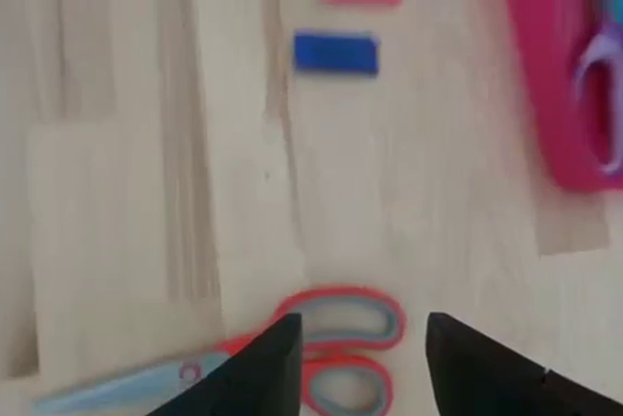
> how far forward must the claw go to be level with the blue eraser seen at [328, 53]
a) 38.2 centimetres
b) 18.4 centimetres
b
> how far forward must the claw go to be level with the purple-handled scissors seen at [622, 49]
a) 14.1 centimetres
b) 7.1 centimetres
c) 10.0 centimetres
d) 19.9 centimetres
d
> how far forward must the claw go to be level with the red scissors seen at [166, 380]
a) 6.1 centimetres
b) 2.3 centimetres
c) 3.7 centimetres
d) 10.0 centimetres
d
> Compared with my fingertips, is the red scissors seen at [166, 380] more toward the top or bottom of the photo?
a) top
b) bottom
b
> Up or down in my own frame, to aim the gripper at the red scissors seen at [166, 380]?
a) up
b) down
b
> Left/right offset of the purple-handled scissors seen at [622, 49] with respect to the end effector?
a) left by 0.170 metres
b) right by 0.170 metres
b
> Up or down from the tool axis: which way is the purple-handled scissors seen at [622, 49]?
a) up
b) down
a
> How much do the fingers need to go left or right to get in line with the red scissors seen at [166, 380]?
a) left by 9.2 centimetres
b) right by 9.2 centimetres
a
